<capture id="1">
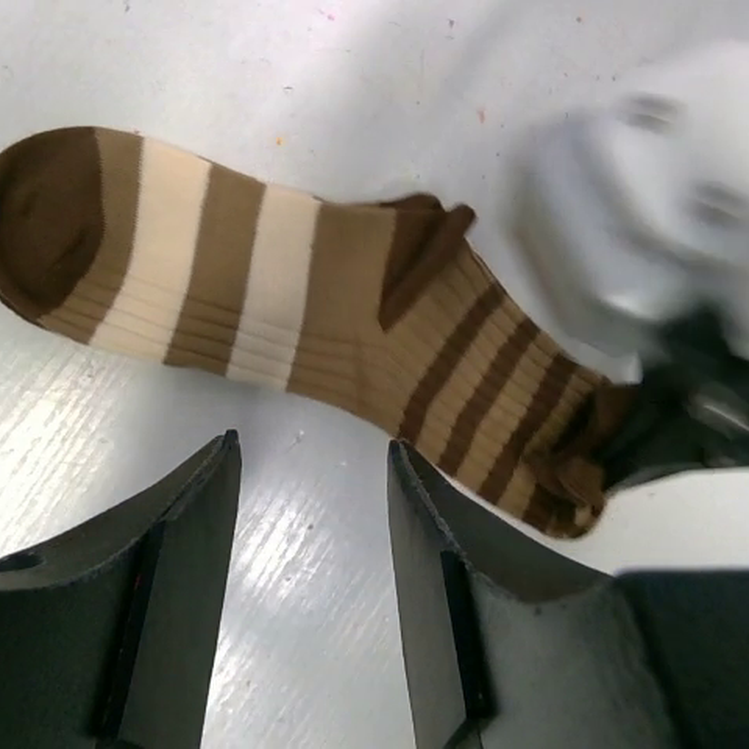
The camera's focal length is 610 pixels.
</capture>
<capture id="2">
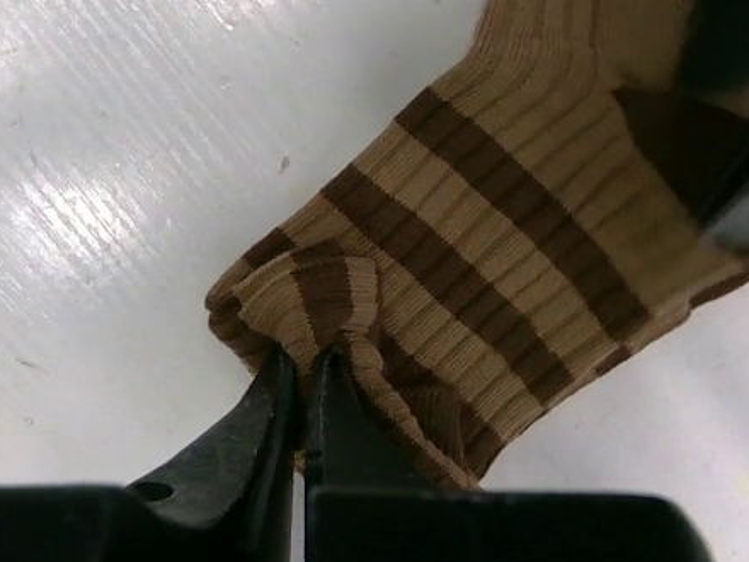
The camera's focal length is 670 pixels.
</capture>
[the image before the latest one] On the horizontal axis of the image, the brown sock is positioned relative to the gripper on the left.
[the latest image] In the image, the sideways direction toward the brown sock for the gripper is right.
